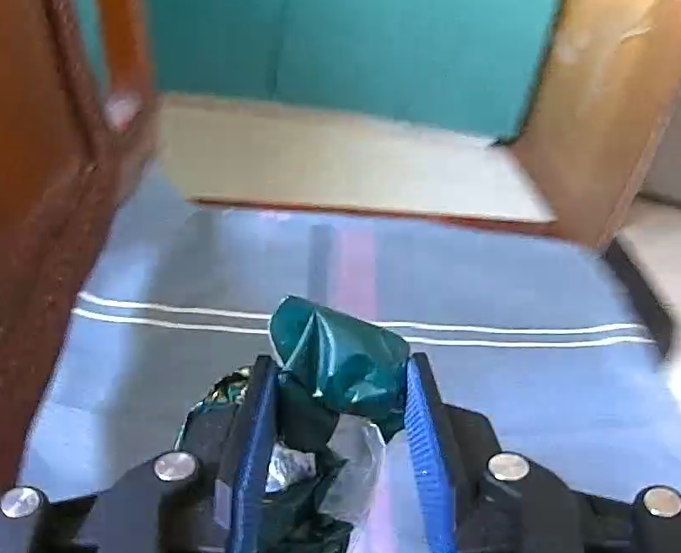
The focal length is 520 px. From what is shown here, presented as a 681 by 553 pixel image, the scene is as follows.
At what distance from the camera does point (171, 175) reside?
1.208 m

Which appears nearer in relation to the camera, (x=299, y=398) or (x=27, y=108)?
(x=299, y=398)

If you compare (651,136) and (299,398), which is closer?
(299,398)

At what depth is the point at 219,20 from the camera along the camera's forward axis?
134.8cm

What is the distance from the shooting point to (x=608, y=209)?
3.886 ft

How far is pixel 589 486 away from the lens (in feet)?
0.837

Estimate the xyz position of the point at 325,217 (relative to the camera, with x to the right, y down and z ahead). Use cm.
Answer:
(-1.2, -4.6, 40.4)

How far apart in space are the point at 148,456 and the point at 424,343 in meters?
0.180

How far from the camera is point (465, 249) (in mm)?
402

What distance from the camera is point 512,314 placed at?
35.8 centimetres

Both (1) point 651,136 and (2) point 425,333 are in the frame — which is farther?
(1) point 651,136

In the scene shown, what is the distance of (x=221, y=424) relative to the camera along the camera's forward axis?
89 mm

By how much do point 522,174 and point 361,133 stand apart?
0.548 meters

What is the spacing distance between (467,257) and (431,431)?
322 mm

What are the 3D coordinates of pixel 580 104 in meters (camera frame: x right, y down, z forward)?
(0.688, -0.481, 1.313)

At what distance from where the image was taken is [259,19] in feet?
4.461

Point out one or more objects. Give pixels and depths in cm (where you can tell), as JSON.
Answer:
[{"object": "clear film scrap", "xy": [361, 459]}, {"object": "blue striped cloth", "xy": [529, 374], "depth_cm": 31.8}, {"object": "crumpled dark green wrapper", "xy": [340, 362], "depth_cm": 10.7}]

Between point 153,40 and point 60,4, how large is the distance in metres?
1.368
